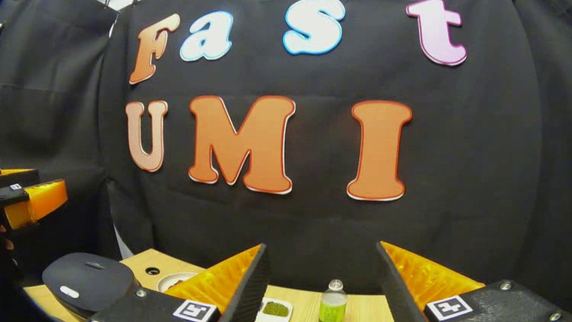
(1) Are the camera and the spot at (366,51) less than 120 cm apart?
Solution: Yes
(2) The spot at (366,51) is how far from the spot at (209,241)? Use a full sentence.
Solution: A straight line from the spot at (209,241) to the spot at (366,51) would be 85.3 cm long.
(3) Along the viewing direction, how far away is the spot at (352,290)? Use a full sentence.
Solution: The distance from the camera to the spot at (352,290) is 65.5 cm.
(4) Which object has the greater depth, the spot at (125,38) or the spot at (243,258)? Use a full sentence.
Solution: Given the spot at (125,38) and the spot at (243,258), the farther one from the lens is the spot at (125,38).
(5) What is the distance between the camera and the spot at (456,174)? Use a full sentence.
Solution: The camera is separated from the spot at (456,174) by 55.1 cm.
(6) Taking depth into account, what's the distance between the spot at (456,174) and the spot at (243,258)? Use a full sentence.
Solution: Going straight from the spot at (456,174) to the spot at (243,258) covers 64.4 cm.
